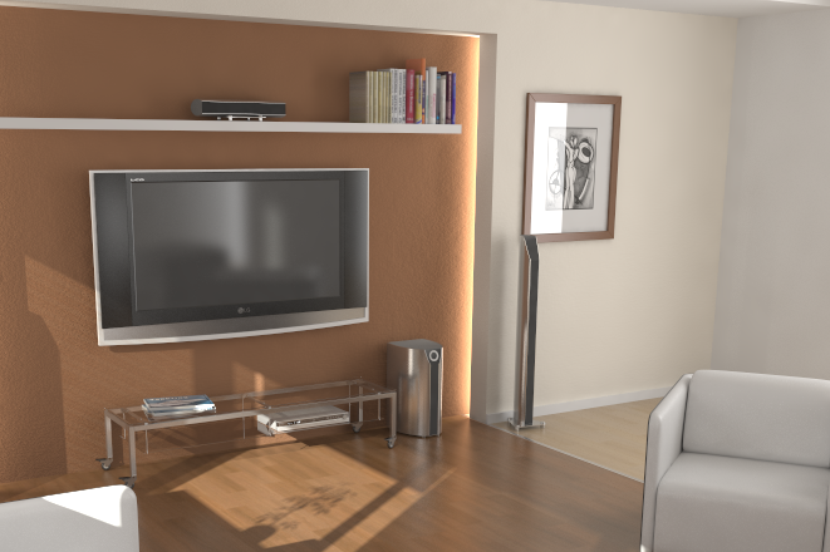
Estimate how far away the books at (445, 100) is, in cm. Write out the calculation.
Opposite edges: (445, 71), (444, 123)
Physical span ≈ 30.2 cm
Span in the image = √((445 − 444)² + (123 − 71)²) = 52 px
Focal length ≈ 1110 px
Depth = focal length × physical span / span in the image = 1110 × 30.2 / 52 = 644.7 cm
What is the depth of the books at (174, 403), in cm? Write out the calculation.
Opposite edges: (143, 407), (214, 403)
Physical span ≈ 37.4 cm
Span in the image = √((214 − 143)² + (407 − 403)²) = 71 px
Depth = focal length × physical span / span in the image = 1110 × 37.4 / 71 = 584.7 cm
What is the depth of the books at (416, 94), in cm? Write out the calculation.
Opposite edges: (416, 58), (416, 122)
Physical span ≈ 36.3 cm
Span in the image = 122 − 58 = 64 px
Depth = focal length × physical span / span in the image = 1110 × 36.3 / 64 = 629.6 cm
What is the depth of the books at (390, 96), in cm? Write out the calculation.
Opposite edges: (391, 68), (389, 122)
Physical span ≈ 30.5 cm
Span in the image = √((391 − 389)² + (122 − 68)²) = 54 px
Depth = focal length × physical span / span in the image = 1110 × 30.5 / 54 = 626.9 cm
